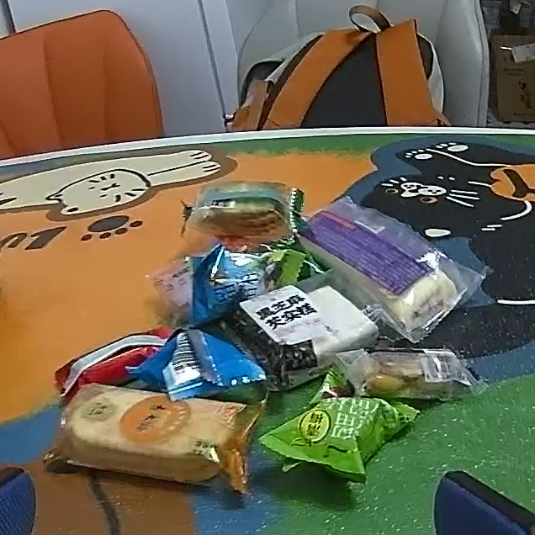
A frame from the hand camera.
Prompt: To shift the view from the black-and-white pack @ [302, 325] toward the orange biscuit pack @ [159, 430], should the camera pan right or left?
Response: left

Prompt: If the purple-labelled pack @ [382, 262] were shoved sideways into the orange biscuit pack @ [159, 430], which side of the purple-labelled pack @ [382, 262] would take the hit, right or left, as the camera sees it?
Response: left

